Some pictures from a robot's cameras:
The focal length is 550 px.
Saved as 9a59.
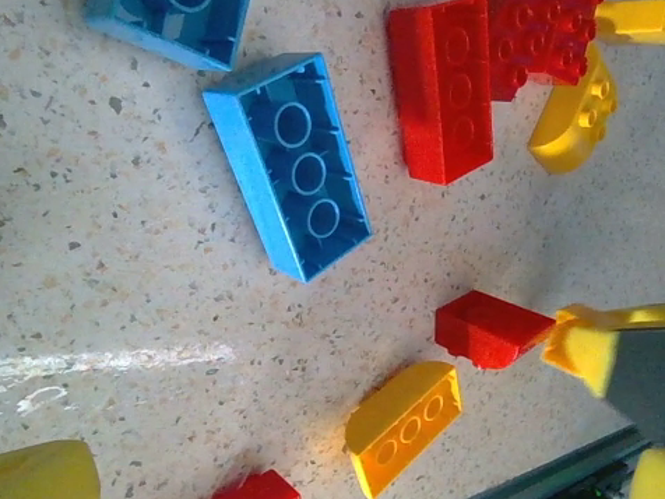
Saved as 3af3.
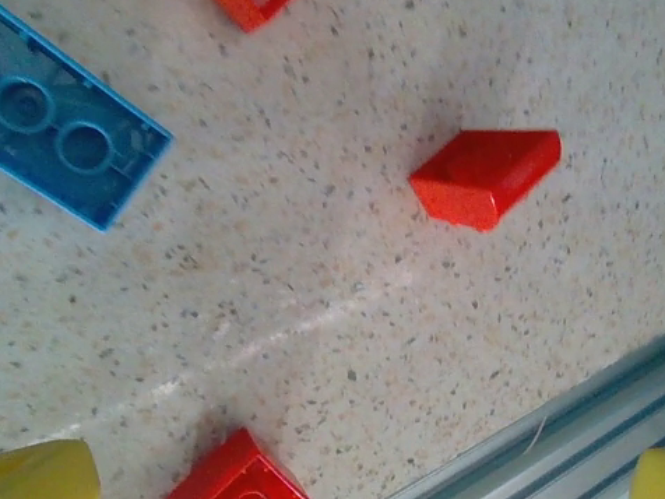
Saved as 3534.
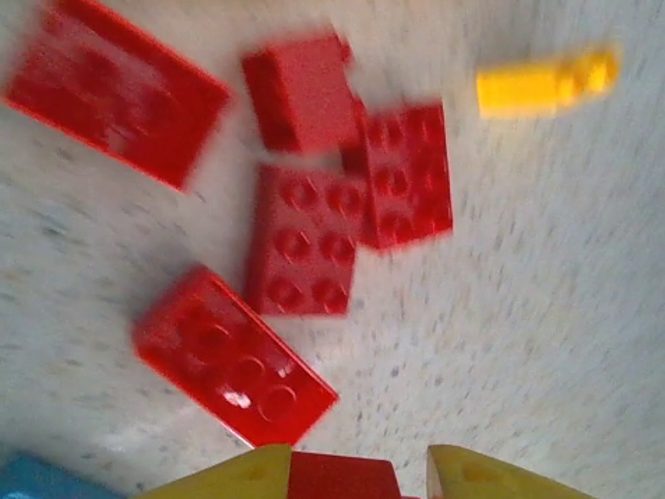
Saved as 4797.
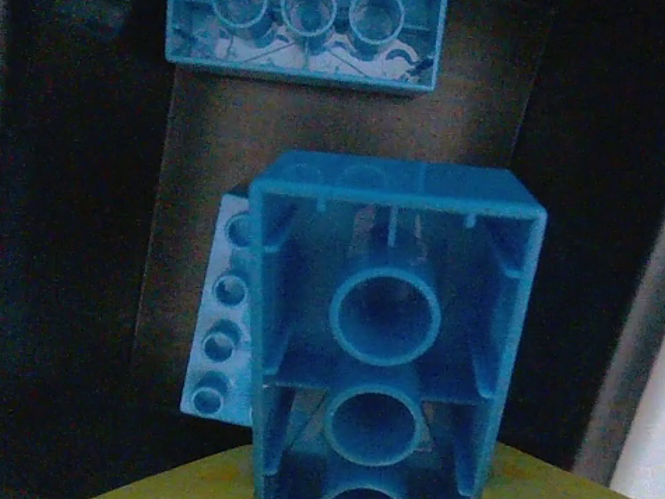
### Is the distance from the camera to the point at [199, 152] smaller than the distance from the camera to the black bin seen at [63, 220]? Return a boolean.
False

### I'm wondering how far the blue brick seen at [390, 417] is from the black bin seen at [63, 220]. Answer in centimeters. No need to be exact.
8 centimetres.

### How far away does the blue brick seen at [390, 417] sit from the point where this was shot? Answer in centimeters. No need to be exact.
8 centimetres.

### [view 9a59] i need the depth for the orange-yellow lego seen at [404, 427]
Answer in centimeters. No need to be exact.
24 centimetres.

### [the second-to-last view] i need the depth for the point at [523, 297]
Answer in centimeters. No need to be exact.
25 centimetres.

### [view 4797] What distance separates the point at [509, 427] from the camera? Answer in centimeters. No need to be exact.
12 centimetres.

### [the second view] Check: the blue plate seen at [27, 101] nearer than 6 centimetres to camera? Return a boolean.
False

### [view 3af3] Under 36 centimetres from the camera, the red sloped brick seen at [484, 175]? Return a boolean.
True

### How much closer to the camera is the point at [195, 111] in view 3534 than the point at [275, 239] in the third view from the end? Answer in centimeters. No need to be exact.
4 centimetres.

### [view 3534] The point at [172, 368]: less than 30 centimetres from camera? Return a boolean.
True

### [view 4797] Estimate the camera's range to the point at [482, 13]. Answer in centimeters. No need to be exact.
15 centimetres.

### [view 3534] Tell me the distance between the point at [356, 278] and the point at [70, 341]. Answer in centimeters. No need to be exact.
10 centimetres.

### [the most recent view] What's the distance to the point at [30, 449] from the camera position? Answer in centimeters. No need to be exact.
12 centimetres.

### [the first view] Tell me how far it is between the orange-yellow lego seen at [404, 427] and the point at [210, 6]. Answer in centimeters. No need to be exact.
18 centimetres.

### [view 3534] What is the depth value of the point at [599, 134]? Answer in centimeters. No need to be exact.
25 centimetres.

